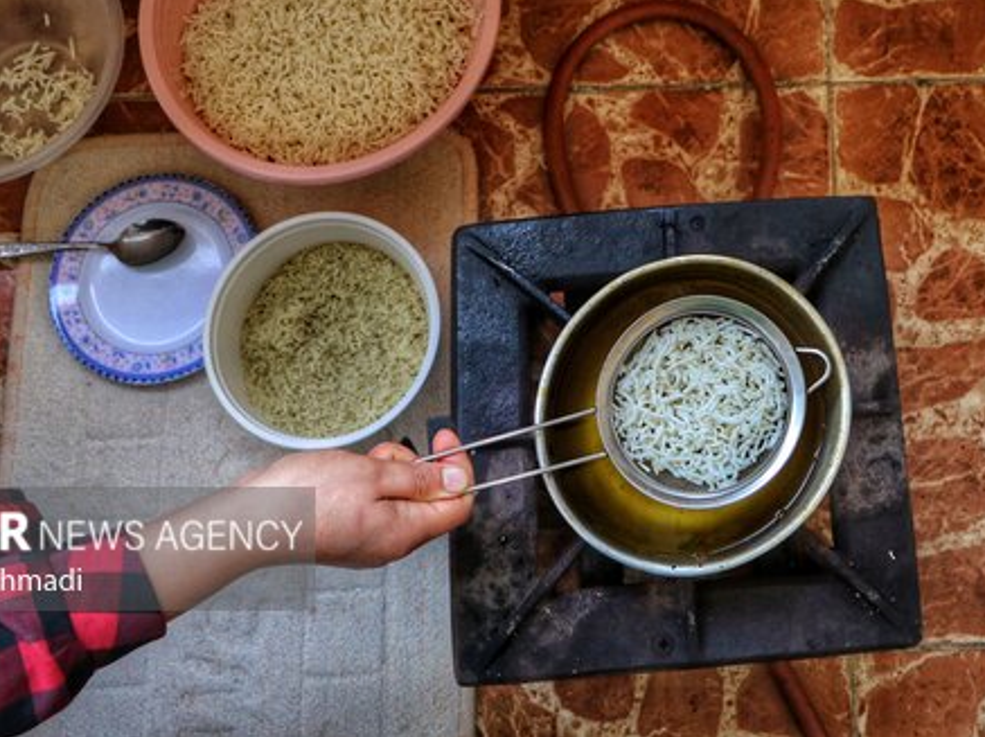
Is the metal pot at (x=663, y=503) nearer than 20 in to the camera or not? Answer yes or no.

No.

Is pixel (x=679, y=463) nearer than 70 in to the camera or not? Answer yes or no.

Yes.

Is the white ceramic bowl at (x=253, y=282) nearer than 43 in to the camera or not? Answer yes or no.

No.

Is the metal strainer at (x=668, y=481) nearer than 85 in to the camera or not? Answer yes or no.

Yes.

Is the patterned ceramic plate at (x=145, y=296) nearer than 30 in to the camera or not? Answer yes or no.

No.

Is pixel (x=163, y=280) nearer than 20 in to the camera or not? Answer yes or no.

No.

